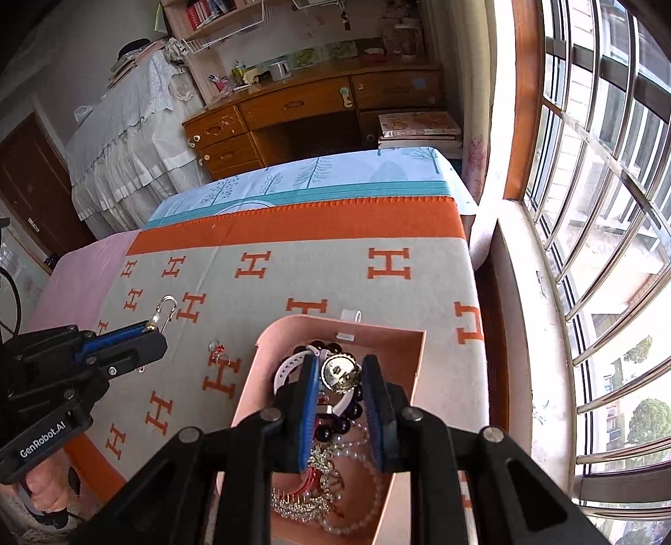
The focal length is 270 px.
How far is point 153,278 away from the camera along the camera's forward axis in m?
0.396

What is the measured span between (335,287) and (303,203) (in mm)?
168

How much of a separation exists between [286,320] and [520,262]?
27.88 inches

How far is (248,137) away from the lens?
3.584 ft

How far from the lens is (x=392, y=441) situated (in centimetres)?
6.6

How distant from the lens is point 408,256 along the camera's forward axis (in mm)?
290

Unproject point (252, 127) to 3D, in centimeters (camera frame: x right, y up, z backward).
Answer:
(-37.6, 66.2, -105.2)

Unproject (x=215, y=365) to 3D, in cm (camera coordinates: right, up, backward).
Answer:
(-13.3, -10.0, -26.4)

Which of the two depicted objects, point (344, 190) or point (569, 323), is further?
point (569, 323)

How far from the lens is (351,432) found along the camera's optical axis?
0.189 m

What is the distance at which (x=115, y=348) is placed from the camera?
0.105 meters

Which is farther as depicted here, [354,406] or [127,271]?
[127,271]

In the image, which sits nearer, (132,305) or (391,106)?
(132,305)

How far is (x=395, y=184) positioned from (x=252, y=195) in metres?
0.252

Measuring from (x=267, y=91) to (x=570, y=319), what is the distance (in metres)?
1.288

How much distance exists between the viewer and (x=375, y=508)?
14.3 cm

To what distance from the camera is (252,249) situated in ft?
1.191
